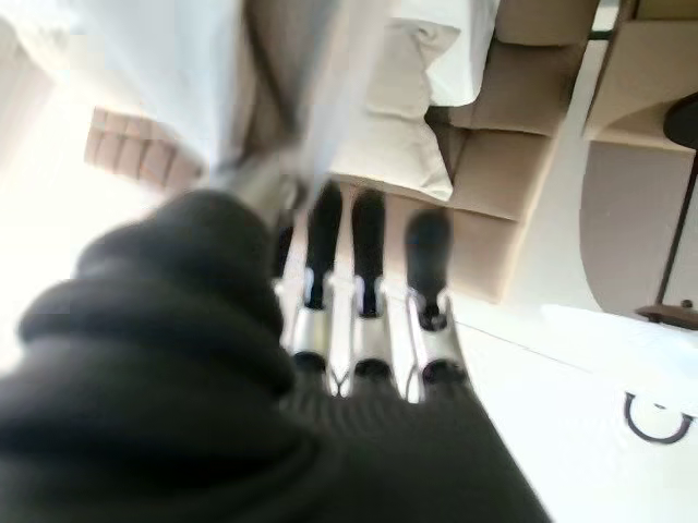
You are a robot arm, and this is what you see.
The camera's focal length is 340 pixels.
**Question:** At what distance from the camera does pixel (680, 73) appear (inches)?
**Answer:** I'd estimate 22.7 in.

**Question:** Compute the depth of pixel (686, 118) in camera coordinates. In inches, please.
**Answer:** The camera is 24.9 in from pixel (686, 118).

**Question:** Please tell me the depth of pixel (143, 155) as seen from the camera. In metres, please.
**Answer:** It's 1.503 m away.

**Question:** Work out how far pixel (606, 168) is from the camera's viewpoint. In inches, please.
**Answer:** Somewhere near 30.8 in.

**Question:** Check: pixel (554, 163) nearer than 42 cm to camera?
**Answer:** No

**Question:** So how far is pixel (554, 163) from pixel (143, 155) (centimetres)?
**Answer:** Around 151.1 cm, point to point.

